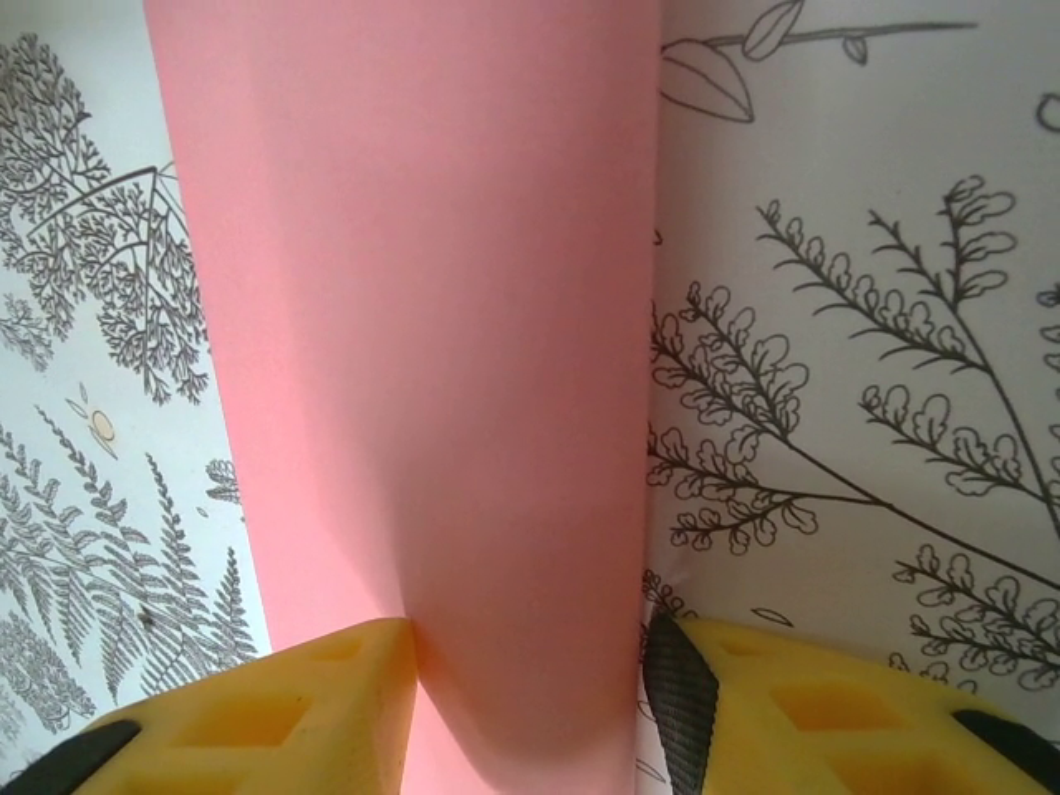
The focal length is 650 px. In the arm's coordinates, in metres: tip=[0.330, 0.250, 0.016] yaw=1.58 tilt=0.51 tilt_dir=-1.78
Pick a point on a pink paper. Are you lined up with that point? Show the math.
Pink paper: at (418, 186)
Spot straight below the gripper: (543, 643)
Offset right in the picture ~ -0.014 m
Offset up in the picture ~ 0.063 m
Picture right, in the arm's axes = (cos(yaw), sin(yaw)) = (cos(1.58), sin(1.58)) = (-0.009, 1.000)
Picture up, in the arm's axes = (-sin(yaw), cos(yaw)) = (-1.000, -0.009)
Move = offset right * picture right + offset up * picture up = -0.014 * (-0.009, 1.000) + 0.063 * (-1.000, -0.009) = (-0.063, -0.015) m
New position = tip + move = (0.330, 0.250) + (-0.063, -0.015) = (0.267, 0.235) m
Distance to move = sqrt((-0.063)**2 + (-0.015)**2) = 0.065 m
Lined up (within 0.02 m)? 0.065 >= 0.02, so no
